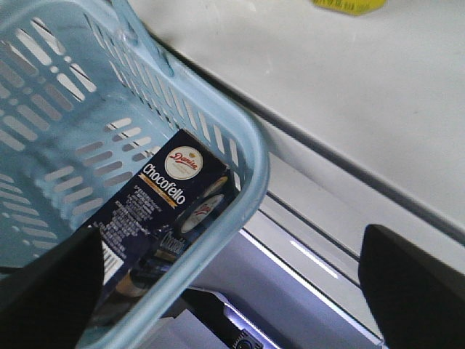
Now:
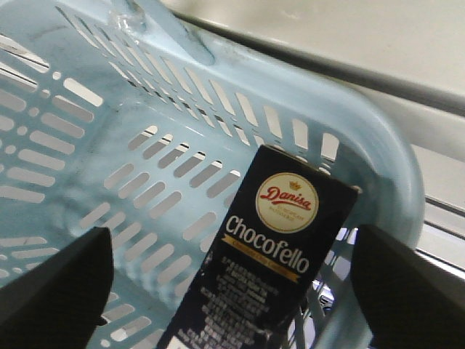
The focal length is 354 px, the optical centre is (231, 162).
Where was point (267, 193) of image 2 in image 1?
[174, 155]
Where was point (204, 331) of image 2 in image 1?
[109, 224]
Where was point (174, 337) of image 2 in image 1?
[89, 225]
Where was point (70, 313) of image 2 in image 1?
on the gripper
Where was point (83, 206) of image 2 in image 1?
[52, 164]
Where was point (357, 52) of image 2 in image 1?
[258, 94]
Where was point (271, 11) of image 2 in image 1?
[217, 56]
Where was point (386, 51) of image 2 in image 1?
[273, 97]
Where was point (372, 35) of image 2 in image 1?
[269, 86]
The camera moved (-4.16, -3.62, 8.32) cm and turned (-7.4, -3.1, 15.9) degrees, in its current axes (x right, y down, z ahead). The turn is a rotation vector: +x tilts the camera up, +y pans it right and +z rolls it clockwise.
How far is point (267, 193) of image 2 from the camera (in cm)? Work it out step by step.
Match in image 1: (174, 155)
Lens distortion: small
Corrected for the turn = (174, 155) rotated by (7.4, 3.1, -15.9) degrees = (187, 123)
Disparity in x = 187 − 267 = -80 px
Pixels from centre = 187 − 231 = -44 px
Depth = (focal length × move right − pixels from centre × move ahead) / disparity = (354 × (-4.16) − (-44) × 8.32) / (-80) = (-1472.64 − (-366.08)) / (-80) = -1106.56 / (-80) = 13.8 cm
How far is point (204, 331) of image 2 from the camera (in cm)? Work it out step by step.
Match in image 1: (109, 224)
Lens distortion: small
Corrected for the turn = (109, 224) rotated by (7.4, 3.1, -15.9) degrees = (147, 205)
Disparity in y = 205 − 331 = -126 px
Pixels from centre = 205 − 162 = 43 px
Depth = (focal length × move down − pixels from centre × move ahead) / disparity = (354 × (-3.62) − 43 × 8.32) / (-126) = (-1281.48 − 357.76) / (-126) = -1639.24 / (-126) = 13.0 cm
